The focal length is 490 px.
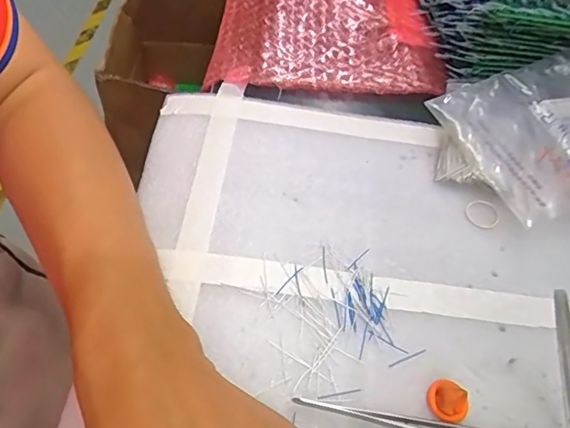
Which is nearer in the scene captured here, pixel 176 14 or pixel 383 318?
pixel 383 318

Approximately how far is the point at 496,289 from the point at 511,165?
87 millimetres

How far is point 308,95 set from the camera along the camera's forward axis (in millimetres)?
396

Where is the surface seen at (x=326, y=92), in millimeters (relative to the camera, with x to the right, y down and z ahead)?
(33, -99, 401)

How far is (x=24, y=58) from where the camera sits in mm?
294

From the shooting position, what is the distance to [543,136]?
354 mm

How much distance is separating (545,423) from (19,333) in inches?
13.17

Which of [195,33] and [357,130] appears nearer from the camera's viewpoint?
[357,130]

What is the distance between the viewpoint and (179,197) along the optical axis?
1.032ft

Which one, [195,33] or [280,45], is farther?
[195,33]

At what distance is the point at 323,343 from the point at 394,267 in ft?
0.23

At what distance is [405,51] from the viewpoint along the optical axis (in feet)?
1.42

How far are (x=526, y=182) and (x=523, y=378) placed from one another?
0.13 m

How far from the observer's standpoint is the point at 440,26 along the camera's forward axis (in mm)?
438

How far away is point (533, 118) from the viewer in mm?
363

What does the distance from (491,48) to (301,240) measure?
24.1 centimetres

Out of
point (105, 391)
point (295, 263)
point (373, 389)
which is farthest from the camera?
point (295, 263)

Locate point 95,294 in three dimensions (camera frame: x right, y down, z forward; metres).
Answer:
(-0.080, 0.034, 0.206)

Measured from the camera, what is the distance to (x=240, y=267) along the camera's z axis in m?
0.29

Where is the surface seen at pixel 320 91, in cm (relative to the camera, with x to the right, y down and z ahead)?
(2.8, -9.9, 40.1)

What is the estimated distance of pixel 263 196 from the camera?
0.32 metres

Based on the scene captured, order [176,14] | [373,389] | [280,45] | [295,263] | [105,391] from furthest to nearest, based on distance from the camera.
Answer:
[176,14] → [280,45] → [295,263] → [373,389] → [105,391]

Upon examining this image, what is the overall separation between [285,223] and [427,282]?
93 mm
